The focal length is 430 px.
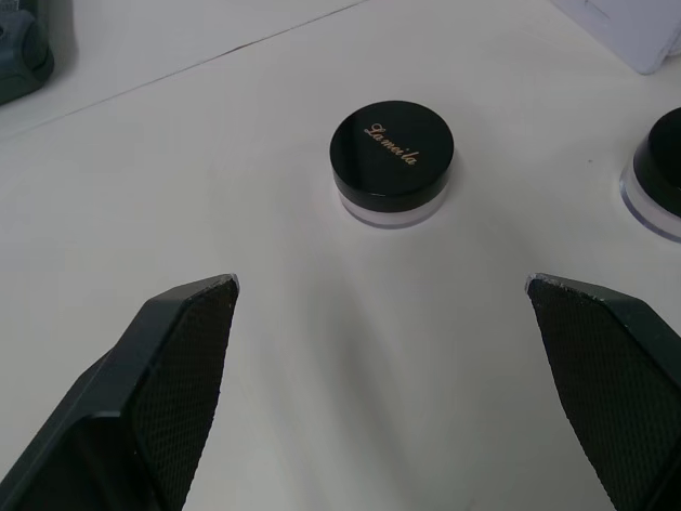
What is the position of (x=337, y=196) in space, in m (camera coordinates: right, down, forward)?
(-0.002, -0.027, 0.192)

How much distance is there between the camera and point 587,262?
162mm

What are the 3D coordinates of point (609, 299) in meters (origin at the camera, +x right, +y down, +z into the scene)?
(0.048, 0.008, 0.075)

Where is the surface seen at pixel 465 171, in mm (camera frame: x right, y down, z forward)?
(55, -38, 189)

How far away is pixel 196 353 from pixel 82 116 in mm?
240

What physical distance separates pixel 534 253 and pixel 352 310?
0.074m

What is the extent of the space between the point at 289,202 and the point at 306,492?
116mm

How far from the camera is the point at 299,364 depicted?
0.519ft

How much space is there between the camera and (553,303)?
8.9cm

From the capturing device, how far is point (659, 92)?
195 millimetres

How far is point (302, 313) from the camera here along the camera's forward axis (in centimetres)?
16.8

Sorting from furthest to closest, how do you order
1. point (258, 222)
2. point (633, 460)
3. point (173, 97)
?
point (173, 97), point (258, 222), point (633, 460)

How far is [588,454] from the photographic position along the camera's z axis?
76mm

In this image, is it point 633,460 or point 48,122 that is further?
point 48,122

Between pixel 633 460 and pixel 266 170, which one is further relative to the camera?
pixel 266 170

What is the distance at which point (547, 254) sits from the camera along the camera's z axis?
165mm

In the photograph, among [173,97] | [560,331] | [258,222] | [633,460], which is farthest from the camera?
[173,97]

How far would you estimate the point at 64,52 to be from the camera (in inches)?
11.25

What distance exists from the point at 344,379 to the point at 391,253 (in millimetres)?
54

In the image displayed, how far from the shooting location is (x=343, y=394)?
5.95 inches

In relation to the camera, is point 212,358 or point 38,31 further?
point 38,31

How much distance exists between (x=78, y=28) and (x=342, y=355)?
0.308 metres
